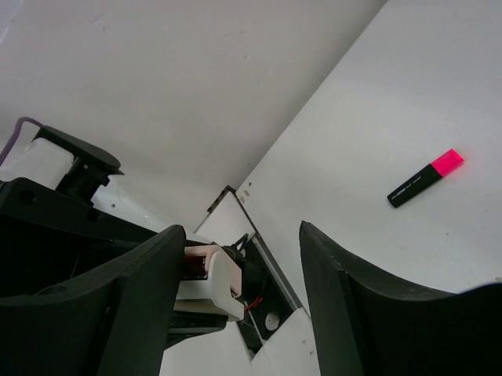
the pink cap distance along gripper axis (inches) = 8
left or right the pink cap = right
